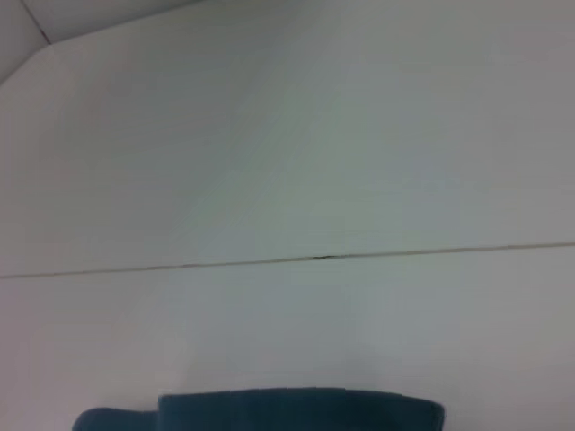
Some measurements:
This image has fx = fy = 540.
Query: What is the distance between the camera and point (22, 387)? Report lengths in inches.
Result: Depth: 15.1 in.
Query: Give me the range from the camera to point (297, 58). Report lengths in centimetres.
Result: Roughly 62.6 cm from the viewpoint.
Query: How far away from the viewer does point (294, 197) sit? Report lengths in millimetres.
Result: It's 436 mm away.
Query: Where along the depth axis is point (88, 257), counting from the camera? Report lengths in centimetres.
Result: It's roughly 47.5 cm from the lens.
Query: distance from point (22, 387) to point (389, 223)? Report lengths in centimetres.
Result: I'd say 28.1 cm.
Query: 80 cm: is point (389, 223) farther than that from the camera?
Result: No.
